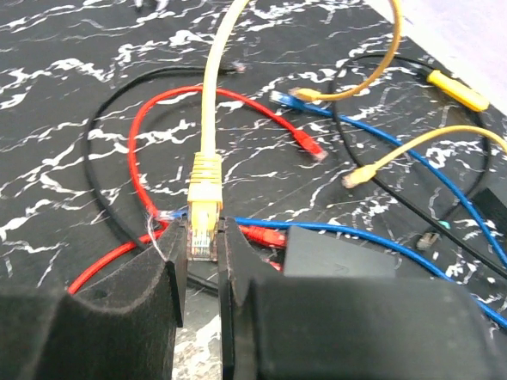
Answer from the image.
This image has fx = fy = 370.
Query: After rotating the image a quarter turn to the right, would the yellow plug at x=204, y=186 sit above or below the red plug at x=303, y=138?
Result: above
Query: Tallying items from right to left across the image, does the yellow plug at x=204, y=186 get tallied before the red plug at x=303, y=138?
Result: no
